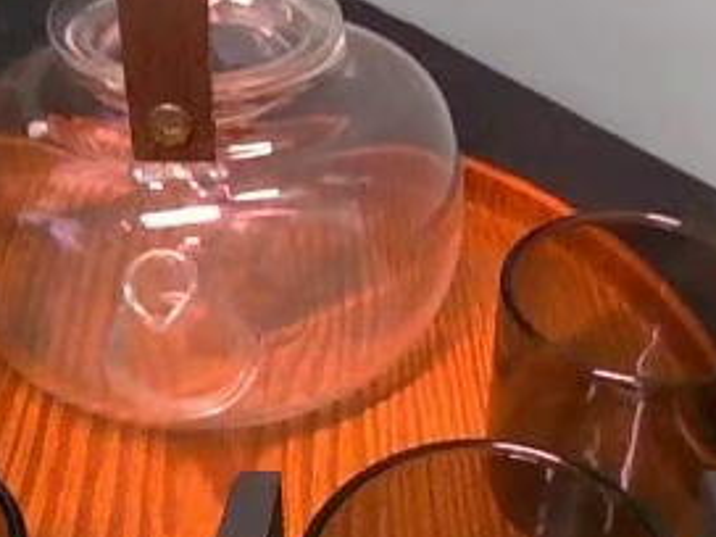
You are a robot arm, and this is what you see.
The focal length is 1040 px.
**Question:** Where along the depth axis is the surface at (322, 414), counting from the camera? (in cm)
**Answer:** 28.6 cm

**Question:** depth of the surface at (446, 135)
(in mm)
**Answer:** 284 mm

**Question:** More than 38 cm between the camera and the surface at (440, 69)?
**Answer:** yep

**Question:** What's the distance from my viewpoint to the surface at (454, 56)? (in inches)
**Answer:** 19.2 in

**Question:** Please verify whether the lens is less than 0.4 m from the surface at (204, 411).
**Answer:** yep

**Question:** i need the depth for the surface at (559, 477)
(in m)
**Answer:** 0.200 m

